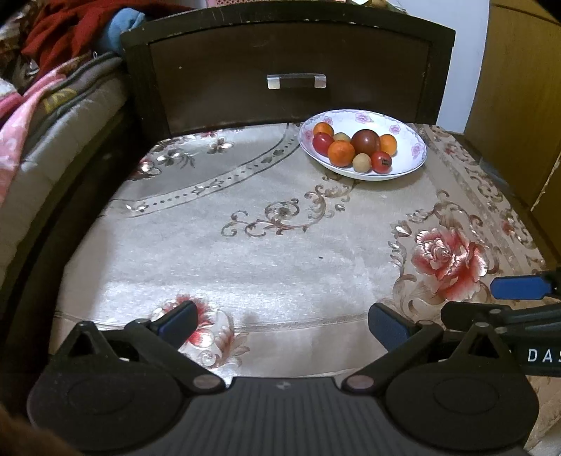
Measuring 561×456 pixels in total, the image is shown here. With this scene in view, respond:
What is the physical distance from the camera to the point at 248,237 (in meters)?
0.27

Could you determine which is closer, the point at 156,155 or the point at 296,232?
the point at 296,232

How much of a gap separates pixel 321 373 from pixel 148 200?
11.48 inches

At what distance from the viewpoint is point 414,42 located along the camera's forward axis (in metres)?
0.29

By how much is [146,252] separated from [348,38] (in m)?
0.41

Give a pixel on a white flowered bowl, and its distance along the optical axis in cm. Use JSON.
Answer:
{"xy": [408, 139], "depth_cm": 34.1}

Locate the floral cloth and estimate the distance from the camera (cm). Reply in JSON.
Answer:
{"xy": [245, 245], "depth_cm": 26.5}

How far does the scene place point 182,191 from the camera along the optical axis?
323mm

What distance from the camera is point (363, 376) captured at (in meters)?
0.06

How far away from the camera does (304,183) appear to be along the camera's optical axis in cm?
32.4

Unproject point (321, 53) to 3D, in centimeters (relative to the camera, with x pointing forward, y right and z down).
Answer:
(32.0, 6.2, -29.0)

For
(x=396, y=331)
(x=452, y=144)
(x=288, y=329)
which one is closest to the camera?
(x=396, y=331)

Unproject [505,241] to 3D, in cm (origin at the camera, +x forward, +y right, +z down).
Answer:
(23.7, 28.2, -0.1)

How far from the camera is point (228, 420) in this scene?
0.05m

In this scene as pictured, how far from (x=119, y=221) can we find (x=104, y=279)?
0.09 m

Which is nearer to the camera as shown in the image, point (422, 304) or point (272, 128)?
point (422, 304)

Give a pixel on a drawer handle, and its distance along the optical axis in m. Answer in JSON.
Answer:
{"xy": [296, 81], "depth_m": 0.341}

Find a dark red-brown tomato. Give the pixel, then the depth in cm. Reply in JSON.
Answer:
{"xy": [365, 141], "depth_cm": 31.2}

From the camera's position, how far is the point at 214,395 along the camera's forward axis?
5.8 centimetres

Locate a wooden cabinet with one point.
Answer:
(518,87)

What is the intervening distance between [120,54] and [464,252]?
0.59 m

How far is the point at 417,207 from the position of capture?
285 millimetres
